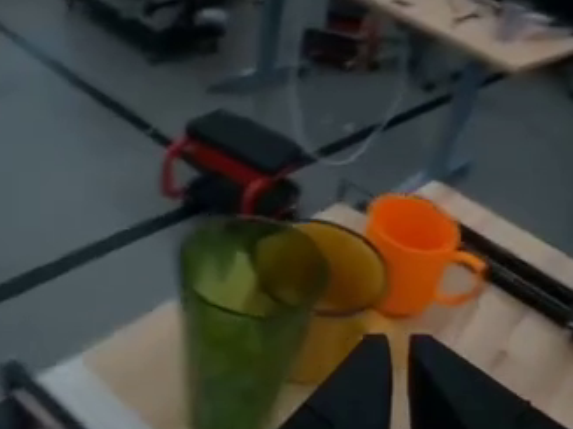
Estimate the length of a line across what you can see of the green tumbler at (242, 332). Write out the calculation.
Actual size ~ 7.3 cm
Edges: (184, 332), (305, 332)
Apparent size = 305 - 184 = 121 px
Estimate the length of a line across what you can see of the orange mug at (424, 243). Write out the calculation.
Actual size ~ 10.2 cm
Edges: (417, 198), (434, 302)
Apparent size = sqrt((434 - 417)**2 + (302 - 198)**2) = 105 px
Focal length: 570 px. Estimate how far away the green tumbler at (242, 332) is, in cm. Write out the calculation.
Distance from the camera = focal length * actual size / apparent size = 570 * 7.3 / 121 = 34.4 cm
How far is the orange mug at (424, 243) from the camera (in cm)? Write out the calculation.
Distance from the camera = focal length * actual size / apparent size = 570 * 10.2 / 105 = 55.4 cm
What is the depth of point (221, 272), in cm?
36.3
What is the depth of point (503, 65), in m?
2.07
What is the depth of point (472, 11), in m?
2.48
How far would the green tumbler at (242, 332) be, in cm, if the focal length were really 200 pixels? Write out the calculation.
Distance from the camera = focal length * actual size / apparent size = 200 * 7.3 / 121 = 12.1 cm
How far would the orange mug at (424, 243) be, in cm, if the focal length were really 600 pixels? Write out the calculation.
Distance from the camera = focal length * actual size / apparent size = 600 * 10.2 / 105 = 58.3 cm
